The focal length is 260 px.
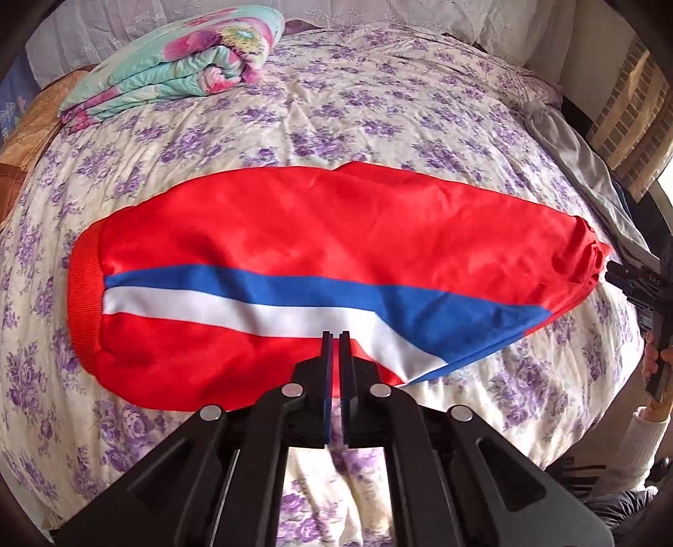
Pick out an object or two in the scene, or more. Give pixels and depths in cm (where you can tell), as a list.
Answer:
- white quilt [379, 105]: 33.9 cm
- folded floral blanket [177, 59]

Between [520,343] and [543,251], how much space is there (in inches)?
5.28

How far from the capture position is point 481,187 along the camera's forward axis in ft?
0.907

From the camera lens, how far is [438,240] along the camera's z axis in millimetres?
208

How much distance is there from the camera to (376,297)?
175 millimetres

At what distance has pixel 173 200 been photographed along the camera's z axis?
141mm

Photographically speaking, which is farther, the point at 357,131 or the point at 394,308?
the point at 357,131

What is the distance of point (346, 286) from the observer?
17.2cm

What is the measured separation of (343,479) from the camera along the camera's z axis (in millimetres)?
116

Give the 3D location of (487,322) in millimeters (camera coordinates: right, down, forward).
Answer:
(120, 36, 176)

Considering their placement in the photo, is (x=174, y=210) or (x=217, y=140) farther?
(x=217, y=140)

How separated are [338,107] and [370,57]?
31.7 cm

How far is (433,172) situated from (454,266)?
0.453 feet

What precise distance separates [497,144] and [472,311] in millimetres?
380

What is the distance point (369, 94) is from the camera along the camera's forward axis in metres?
0.360

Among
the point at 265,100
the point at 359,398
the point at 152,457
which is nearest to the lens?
the point at 152,457

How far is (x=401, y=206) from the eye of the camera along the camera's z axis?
0.206 metres

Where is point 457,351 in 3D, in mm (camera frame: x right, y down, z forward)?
(86, 52, 161)
